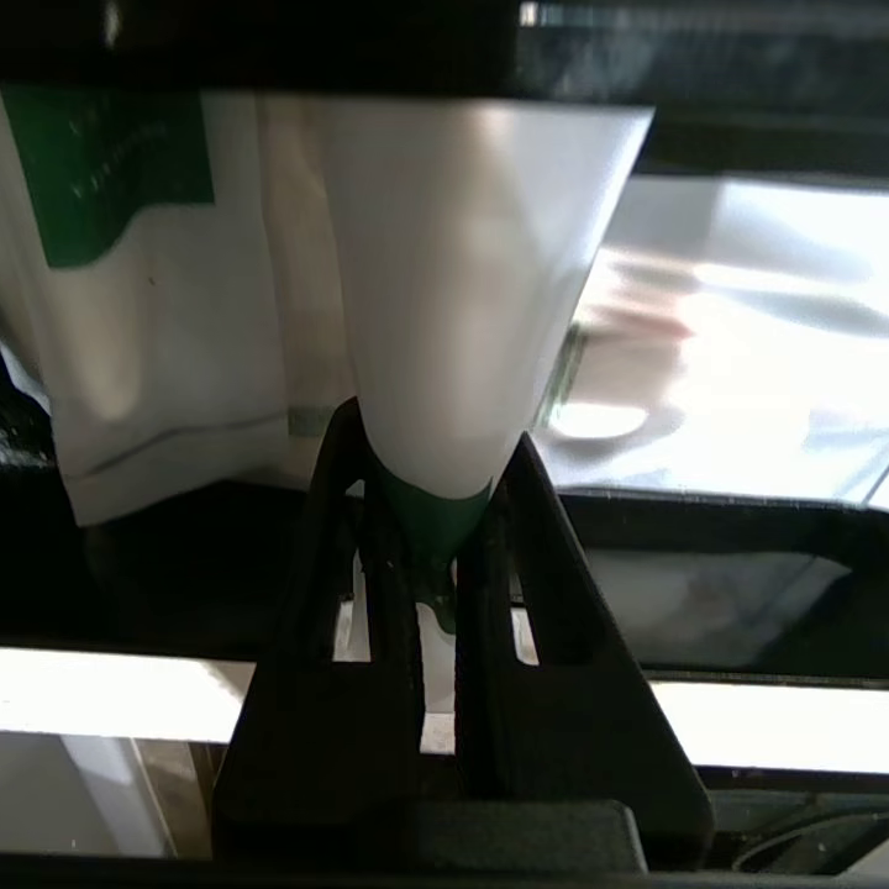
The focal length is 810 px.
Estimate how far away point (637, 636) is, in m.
0.160
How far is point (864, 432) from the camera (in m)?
0.149
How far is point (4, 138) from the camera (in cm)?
9.3
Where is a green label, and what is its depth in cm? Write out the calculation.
Pixel: (111, 146)
Edge pixels: (26, 179), (204, 131)
Span in the image = √((204 - 26)² + (179 - 131)²) = 184 px
True span ≈ 2.4 cm
Depth = focal length · true span / span in the image = 810 · 2.4 / 184 = 10.6 cm
